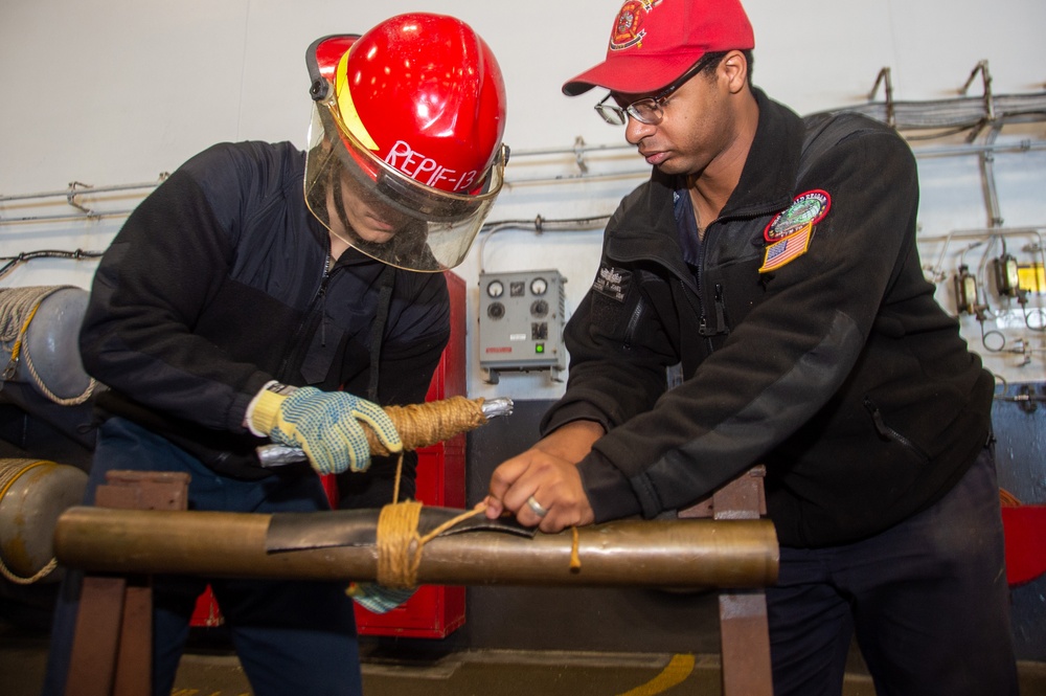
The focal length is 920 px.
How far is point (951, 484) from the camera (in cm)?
121.7
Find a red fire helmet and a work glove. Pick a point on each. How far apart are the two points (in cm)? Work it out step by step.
Red fire helmet: at (406, 138), depth ≈ 121.2 cm
Work glove: at (322, 425), depth ≈ 113.8 cm
Offset across the image ≈ 38.2 cm
Depth offset = 121.2 − 113.8 = 7.4 cm
Distance = √(offset across the image² + depth offset²) = √(38.2² + 7.4²) = 38.9 cm
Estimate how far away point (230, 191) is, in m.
1.278
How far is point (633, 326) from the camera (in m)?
1.460
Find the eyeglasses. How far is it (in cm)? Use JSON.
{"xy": [644, 105], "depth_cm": 131.0}
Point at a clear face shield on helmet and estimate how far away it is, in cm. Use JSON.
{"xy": [390, 199], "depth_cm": 122.5}
